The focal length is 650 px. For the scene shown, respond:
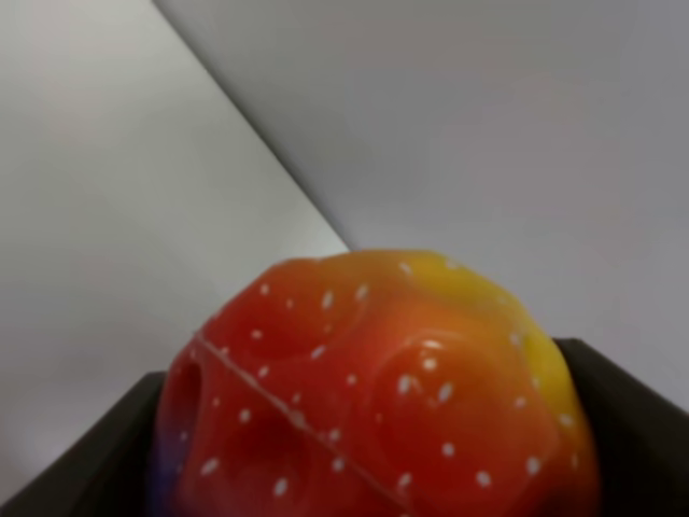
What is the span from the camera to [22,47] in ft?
0.623

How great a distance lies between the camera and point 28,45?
0.628 ft

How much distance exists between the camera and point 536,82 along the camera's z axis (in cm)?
19.3

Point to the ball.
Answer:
(371, 393)

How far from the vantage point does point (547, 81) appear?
19.1 cm

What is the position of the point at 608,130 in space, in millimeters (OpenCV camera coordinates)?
(75, -37, 190)

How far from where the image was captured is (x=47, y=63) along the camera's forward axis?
0.196 metres

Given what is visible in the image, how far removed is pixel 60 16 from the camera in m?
0.201

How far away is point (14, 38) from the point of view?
0.189 metres

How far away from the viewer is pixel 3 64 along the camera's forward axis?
0.610 ft
